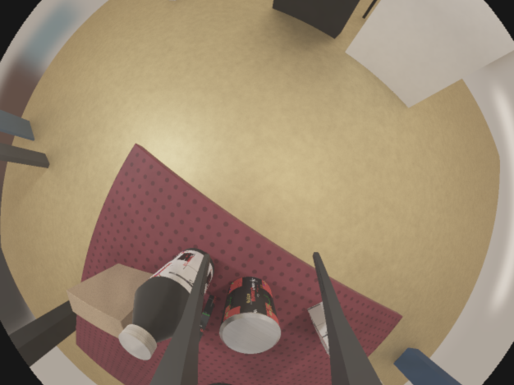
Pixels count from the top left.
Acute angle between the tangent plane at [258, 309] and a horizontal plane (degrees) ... 90°
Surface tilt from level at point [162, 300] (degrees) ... 62°
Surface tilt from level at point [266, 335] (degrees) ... 0°
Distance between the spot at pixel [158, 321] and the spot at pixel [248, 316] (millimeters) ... 98 millimetres
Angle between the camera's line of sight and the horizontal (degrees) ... 87°
